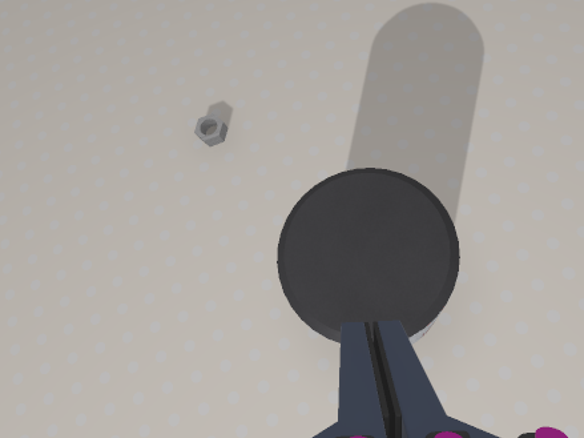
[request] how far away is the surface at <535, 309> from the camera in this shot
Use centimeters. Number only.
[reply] 25.9
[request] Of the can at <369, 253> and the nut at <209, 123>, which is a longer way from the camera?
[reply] nut
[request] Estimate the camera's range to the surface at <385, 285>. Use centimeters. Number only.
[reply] 17.6
